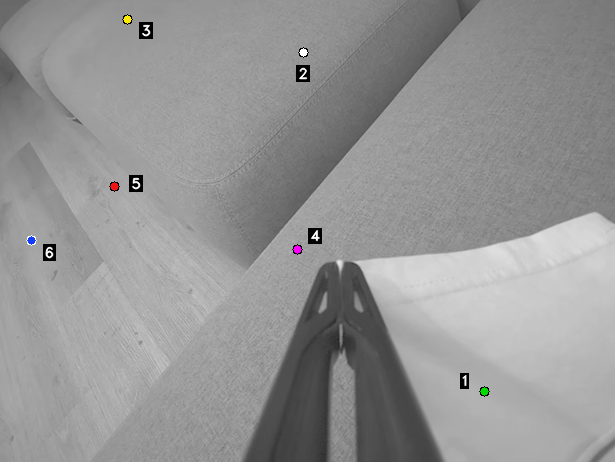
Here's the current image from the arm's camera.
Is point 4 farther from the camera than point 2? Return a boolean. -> false
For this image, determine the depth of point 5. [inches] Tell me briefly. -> Somewhere near 45.1 inches.
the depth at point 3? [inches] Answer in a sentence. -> It's about 30.3 inches away.
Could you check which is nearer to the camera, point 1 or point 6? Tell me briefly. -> Point 1, I think.
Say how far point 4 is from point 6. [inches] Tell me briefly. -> Around 53.0 inches.
